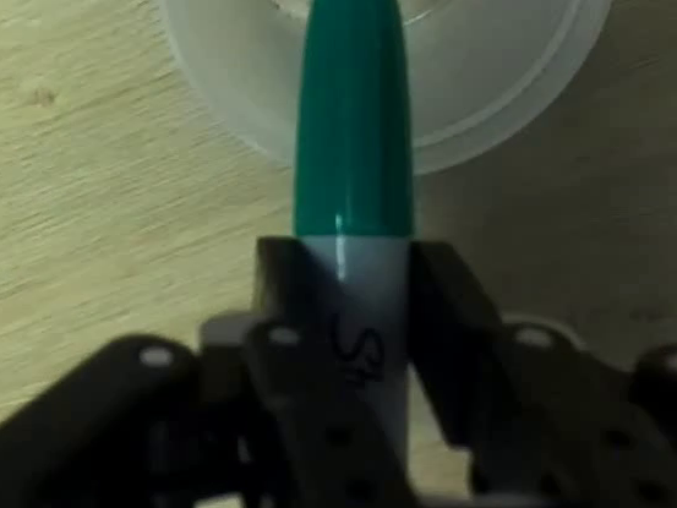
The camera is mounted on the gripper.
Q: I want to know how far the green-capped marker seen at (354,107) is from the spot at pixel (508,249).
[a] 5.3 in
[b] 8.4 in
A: b
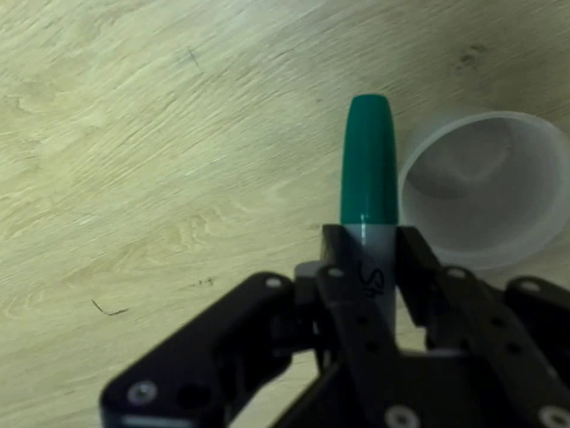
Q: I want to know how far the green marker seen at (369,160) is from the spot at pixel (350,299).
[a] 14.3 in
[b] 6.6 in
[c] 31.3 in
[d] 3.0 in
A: d
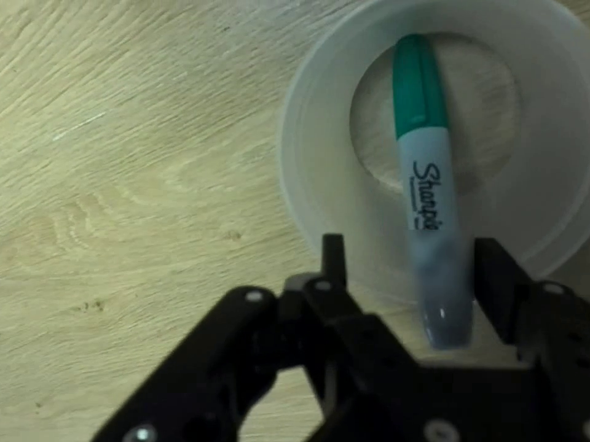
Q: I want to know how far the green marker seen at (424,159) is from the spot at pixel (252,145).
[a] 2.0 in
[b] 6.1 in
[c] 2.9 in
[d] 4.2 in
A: d
